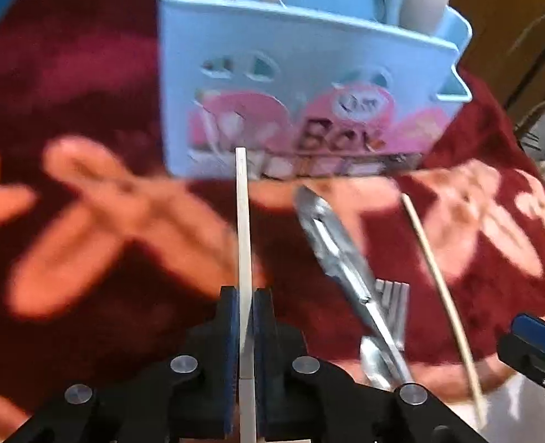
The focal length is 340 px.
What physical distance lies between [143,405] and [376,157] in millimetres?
198

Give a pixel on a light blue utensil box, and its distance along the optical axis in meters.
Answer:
(301, 74), 0.143 meters

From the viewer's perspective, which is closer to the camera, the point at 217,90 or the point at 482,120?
the point at 217,90

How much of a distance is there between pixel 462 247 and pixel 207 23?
0.21m

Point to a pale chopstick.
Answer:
[244,229]

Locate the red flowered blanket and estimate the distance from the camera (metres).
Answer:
(35, 118), 0.197 metres

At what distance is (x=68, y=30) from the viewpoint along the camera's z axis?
0.24 meters

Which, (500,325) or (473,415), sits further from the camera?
(500,325)

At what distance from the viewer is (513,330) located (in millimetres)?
155

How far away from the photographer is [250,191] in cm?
20.2

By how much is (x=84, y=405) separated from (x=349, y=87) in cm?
16.3

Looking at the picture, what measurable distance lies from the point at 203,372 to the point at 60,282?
115 millimetres

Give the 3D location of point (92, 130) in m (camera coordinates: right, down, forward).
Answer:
(-0.125, -0.064, 0.210)

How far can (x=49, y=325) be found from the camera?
13.7 centimetres

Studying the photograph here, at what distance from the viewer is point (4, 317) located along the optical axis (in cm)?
13.1

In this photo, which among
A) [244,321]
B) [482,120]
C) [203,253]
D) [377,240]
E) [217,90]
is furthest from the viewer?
[482,120]

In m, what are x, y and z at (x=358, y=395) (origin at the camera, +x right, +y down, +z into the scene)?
(0.020, 0.040, 0.069)

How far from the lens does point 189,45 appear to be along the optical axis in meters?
0.12

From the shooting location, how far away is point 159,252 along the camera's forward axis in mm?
169

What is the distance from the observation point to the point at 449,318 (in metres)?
0.19
